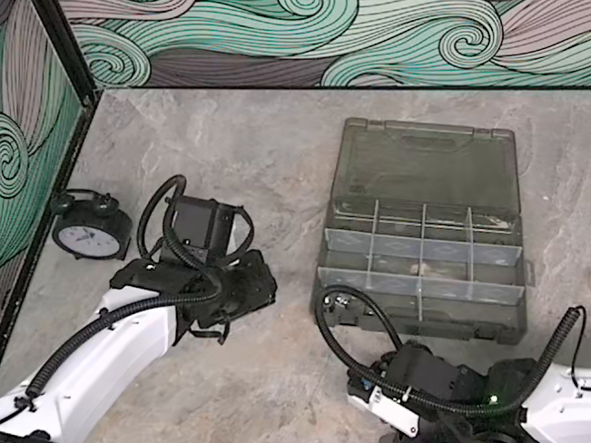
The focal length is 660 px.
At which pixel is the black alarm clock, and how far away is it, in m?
(91, 225), 0.949 m
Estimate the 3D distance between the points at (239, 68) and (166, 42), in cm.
13.6
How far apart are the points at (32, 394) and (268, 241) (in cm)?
56.9
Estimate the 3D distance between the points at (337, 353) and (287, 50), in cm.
67.7
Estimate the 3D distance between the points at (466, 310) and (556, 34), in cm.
53.9
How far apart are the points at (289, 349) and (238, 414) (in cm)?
10.6
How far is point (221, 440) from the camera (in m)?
0.842
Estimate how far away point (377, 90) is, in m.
1.247
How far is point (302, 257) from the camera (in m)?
1.009
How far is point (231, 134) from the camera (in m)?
1.174
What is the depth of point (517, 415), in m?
0.583
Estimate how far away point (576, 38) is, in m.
1.198
